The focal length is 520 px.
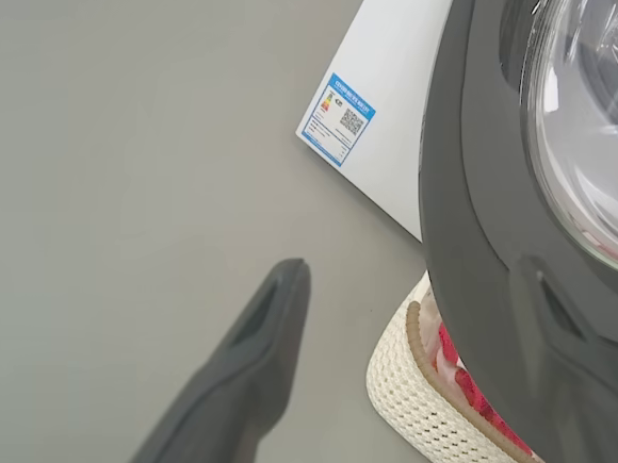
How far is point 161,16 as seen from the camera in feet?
2.284

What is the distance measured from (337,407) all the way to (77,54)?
1.569ft

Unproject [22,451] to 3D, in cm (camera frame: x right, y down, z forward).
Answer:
(-20.8, 16.3, 42.2)

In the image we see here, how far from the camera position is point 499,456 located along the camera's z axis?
47.1 centimetres

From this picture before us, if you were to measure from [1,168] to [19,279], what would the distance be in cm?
11.3

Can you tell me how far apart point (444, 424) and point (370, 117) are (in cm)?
35.1

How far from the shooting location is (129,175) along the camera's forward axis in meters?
0.575

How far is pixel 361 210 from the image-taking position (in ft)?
2.233

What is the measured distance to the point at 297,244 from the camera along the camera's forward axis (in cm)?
61.4

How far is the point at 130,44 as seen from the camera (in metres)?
0.655

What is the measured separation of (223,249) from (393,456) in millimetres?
282

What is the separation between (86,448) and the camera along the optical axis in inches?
17.25

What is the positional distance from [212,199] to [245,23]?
300 mm

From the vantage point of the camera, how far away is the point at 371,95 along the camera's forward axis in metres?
0.593

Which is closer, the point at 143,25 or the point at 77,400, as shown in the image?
the point at 77,400

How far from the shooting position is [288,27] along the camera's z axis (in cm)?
78.6

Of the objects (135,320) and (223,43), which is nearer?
(135,320)

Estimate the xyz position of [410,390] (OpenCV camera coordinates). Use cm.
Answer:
(10.2, 16.0, 51.2)

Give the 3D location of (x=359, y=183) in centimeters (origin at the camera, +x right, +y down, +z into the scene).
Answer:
(6.8, -6.3, 68.2)

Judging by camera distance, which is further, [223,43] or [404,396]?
[223,43]

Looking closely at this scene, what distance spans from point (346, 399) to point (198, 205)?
26.1 centimetres
